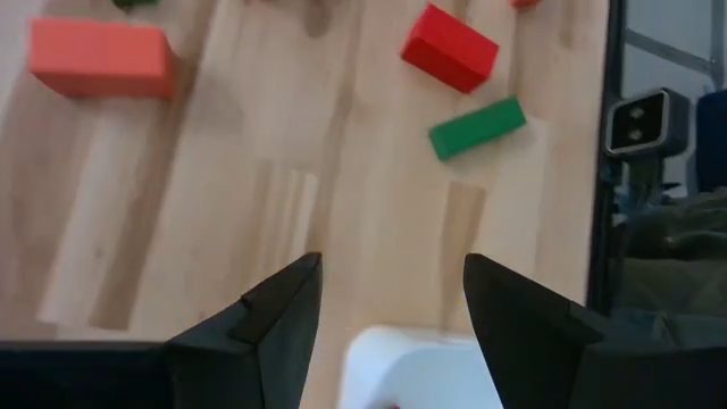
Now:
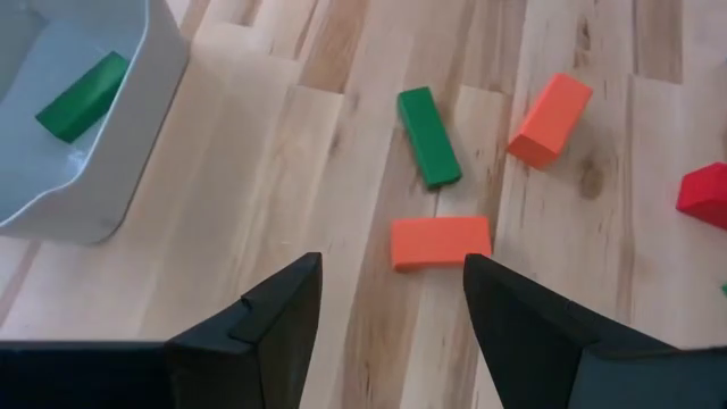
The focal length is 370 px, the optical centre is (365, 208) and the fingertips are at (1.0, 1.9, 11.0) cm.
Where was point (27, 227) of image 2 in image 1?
out of view
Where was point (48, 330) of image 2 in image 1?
out of view
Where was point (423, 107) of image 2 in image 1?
out of view
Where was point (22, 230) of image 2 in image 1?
out of view
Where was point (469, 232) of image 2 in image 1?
[139, 46]
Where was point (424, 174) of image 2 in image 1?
out of view
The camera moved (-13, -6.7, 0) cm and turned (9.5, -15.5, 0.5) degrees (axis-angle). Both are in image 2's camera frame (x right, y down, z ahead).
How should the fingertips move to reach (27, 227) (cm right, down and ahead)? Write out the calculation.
In image 1: out of view, so can't triangulate
Estimated depth ≈ 19.2 cm
Right of the camera ≈ -17.8 cm
Down from the camera ≈ 1.0 cm
Offset = (right, down, depth) - fingertips = (-17.8, 1.0, 19.2) - (1.0, 1.9, 11.0) = (-18.8, -0.9, 8.2) cm
Would closing now pinch that exact spot? no
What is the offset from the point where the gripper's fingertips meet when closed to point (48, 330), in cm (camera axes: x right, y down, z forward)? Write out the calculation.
In image 1: out of view, so can't triangulate
Estimated depth ≈ 24.0 cm
Right of the camera ≈ -20.9 cm
Down from the camera ≈ 8.0 cm
Offset = (right, down, depth) - fingertips = (-20.9, 8.0, 24.0) - (1.0, 1.9, 11.0) = (-21.9, 6.1, 13.0) cm
Would closing now pinch that exact spot? no
